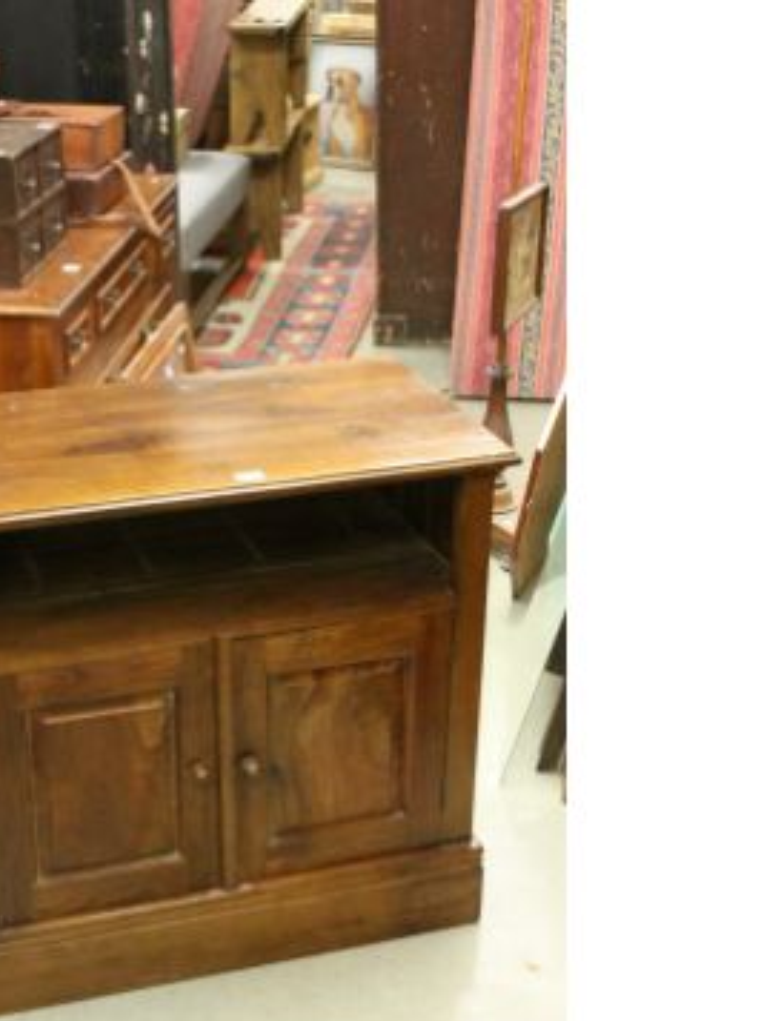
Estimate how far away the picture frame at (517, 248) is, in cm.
368.4
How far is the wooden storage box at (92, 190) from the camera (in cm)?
331.1
